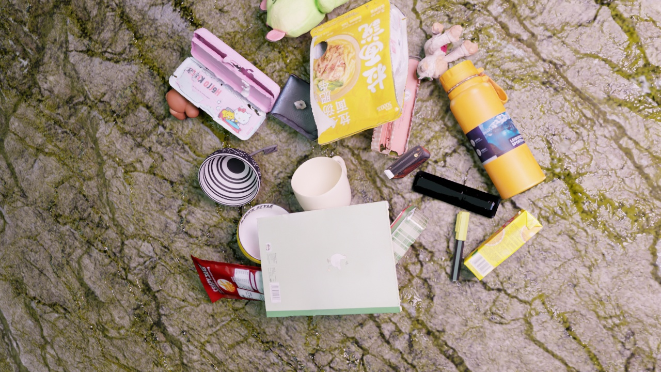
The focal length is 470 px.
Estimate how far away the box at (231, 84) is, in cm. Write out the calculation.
Edges: (184, 60), (264, 120)
True size across the line of sight ≈ 19.7 cm
Size in the image = √((264 - 184)² + (120 - 60)²) = 100 px
Depth = focal length · true size / size in the image = 470 · 19.7 / 100 = 92.6 cm
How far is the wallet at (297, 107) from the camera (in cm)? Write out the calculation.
Edges: (272, 107), (317, 137)
True size across the line of sight ≈ 10.2 cm
Size in the image = √((317 - 272)² + (137 - 107)²) = 54 px
Depth = focal length · true size / size in the image = 470 · 10.2 / 54 = 88.8 cm
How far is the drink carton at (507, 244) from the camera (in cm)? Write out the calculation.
Edges: (470, 271), (534, 217)
True size across the line of sight ≈ 14.1 cm
Size in the image = √((534 - 470)² + (271 - 217)²) = 84 px
Depth = focal length · true size / size in the image = 470 · 14.1 / 84 = 78.9 cm
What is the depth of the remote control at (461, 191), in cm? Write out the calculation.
Edges: (413, 180), (498, 207)
True size across the line of sight ≈ 15.7 cm
Size in the image = √((498 - 413)² + (207 - 180)²) = 89 px
Depth = focal length · true size / size in the image = 470 · 15.7 / 89 = 82.9 cm
